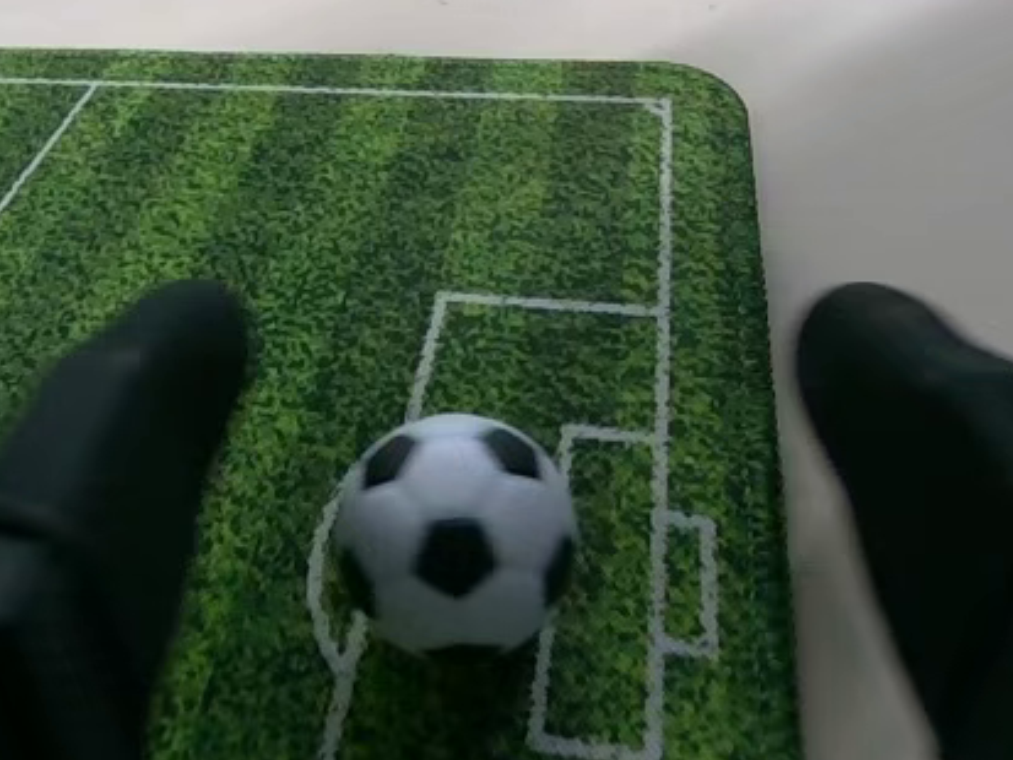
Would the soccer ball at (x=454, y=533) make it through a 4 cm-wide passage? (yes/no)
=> Yes
